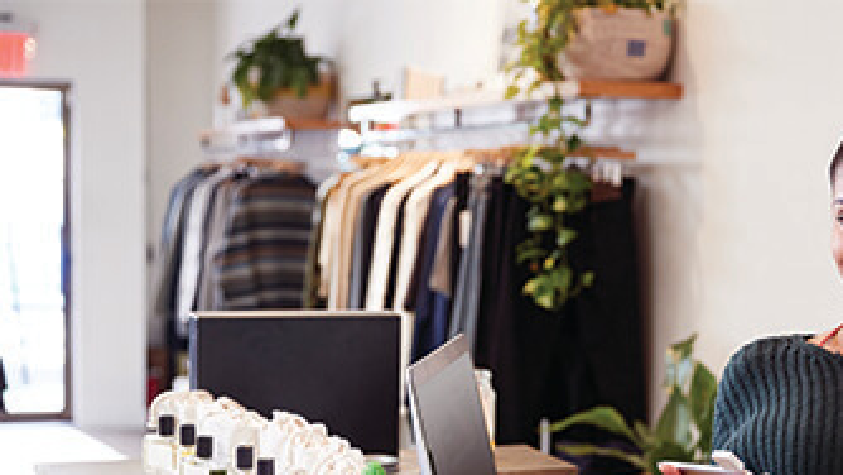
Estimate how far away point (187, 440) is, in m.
2.54
